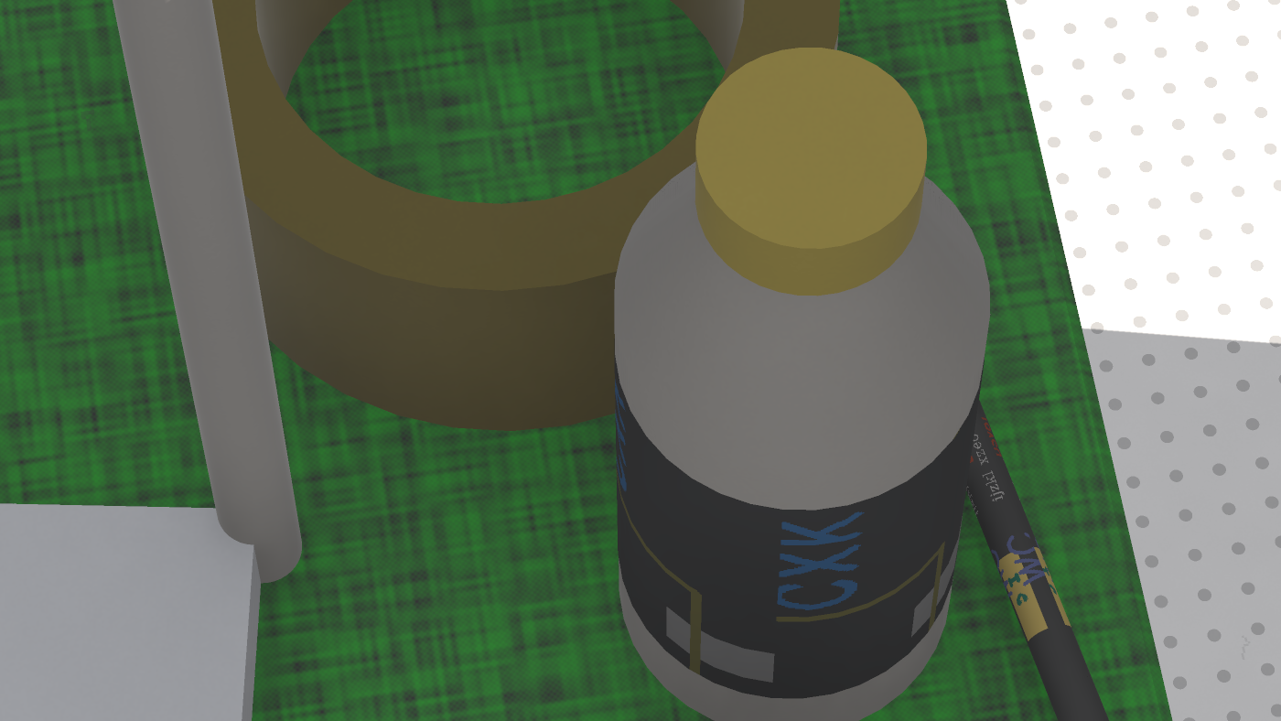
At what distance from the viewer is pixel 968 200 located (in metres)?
0.75

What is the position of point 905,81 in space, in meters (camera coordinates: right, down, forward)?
(0.044, -0.046, 0.758)

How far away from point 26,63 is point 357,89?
55 mm

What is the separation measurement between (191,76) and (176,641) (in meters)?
0.14

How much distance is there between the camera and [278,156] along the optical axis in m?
0.70

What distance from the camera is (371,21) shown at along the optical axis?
0.76 meters

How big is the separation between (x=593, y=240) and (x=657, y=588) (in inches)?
2.12

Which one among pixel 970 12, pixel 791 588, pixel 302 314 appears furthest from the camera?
pixel 970 12

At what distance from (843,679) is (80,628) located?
0.381 ft

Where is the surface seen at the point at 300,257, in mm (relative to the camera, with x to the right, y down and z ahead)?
(-52, -16, 698)

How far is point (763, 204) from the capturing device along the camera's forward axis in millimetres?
591

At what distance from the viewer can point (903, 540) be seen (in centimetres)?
65.3

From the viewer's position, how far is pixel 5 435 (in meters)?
0.73

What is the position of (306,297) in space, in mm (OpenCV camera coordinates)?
(-52, -10, 709)

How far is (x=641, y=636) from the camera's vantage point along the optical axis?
0.70 metres

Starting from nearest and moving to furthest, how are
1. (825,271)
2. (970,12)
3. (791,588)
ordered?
1. (825,271)
2. (791,588)
3. (970,12)

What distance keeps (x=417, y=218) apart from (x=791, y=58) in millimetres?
108

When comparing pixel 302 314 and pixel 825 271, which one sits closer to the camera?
pixel 825 271

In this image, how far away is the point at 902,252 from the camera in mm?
602

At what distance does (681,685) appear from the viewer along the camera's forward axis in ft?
2.31

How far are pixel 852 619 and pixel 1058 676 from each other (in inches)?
1.89
